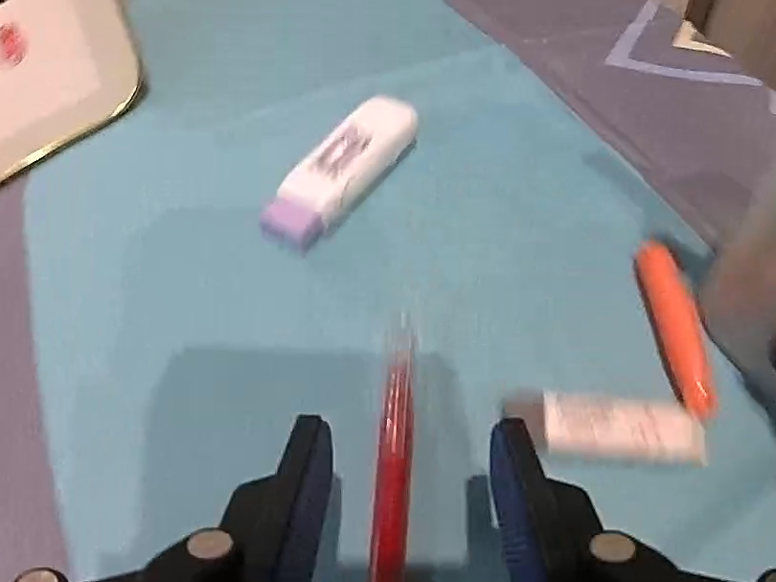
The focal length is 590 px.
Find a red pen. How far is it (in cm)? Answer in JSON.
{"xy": [390, 524], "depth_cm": 14.7}
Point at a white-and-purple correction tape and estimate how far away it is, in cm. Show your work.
Pixel: (342, 170)
Edge pixels: (314, 146), (366, 194)
Size in the image = √((366 - 314)² + (194 - 146)²) = 71 px
Real size ≈ 2.7 cm
Depth = focal length · real size / size in the image = 590 · 2.7 / 71 = 22.4 cm
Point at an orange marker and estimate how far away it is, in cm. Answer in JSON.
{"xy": [677, 323], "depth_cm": 18.3}
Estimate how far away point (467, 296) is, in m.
0.198
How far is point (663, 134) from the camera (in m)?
0.262
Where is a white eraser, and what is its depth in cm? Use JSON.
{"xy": [615, 429], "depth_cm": 15.8}
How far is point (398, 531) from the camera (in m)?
0.146
